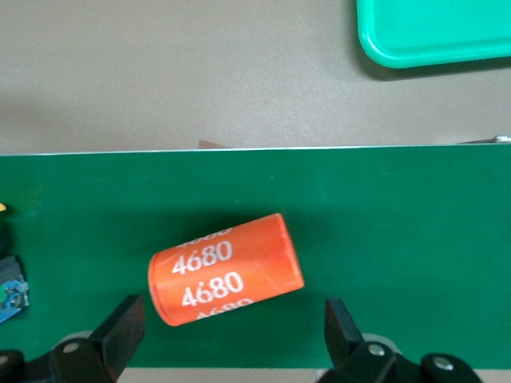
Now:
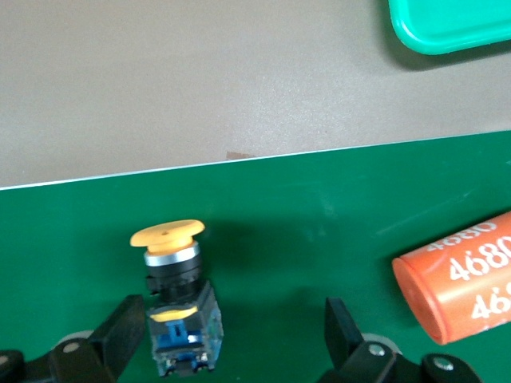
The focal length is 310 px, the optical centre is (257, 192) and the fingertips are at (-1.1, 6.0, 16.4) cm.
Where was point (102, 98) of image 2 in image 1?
[85, 78]
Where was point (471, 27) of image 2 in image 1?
[432, 45]
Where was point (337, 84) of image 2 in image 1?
[306, 86]
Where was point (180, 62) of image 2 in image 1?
[161, 51]
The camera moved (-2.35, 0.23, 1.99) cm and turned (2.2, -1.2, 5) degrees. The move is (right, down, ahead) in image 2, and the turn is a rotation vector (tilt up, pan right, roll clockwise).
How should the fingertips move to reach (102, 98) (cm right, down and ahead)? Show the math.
Match in image 1: (85, 78)
Lens distortion: small
Corrected for the turn = (85, 78) rotated by (-2.2, 1.2, -5) degrees = (87, 107)
Shift in x = 87 - 102 = -15 px
Pixels from centre = 87 - 257 = -170 px
Depth = (focal length · move right - pixels from centre · move ahead) / shift = (310 · (-2.35) - (-170) · 1.99) / (-15) = (-728.5 - (-338.3)) / (-15) = -390.2 / (-15) = 26.0 cm
Right of the camera ≈ -13.1 cm
Down from the camera ≈ -8.0 cm
From the fingertips = (right, down, depth) - fingertips = (-13.1, -8.0, 26.0) - (-1.1, 6.0, 16.4) = (-12.0, -14.0, 9.6) cm
Between the fingers? no
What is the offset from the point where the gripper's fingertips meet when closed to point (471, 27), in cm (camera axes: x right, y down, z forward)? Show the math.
Match in image 1: (432, 45)
Lens distortion: small
Corrected for the turn = (432, 45) rotated by (-2.2, 1.2, -5) degrees = (424, 43)
Shift in x = 424 - 471 = -47 px
Pixels from centre = 424 - 257 = 167 px
Depth = (focal length · move right - pixels from centre · move ahead) / shift = (310 · (-2.35) - 167 · 1.99) / (-47) = (-728.5 - 332.33) / (-47) = -1060.83 / (-47) = 22.6 cm
Right of the camera ≈ 15.8 cm
Down from the camera ≈ -12.2 cm
From the fingertips = (right, down, depth) - fingertips = (15.8, -12.2, 22.6) - (-1.1, 6.0, 16.4) = (16.9, -18.2, 6.2) cm
Between the fingers? no
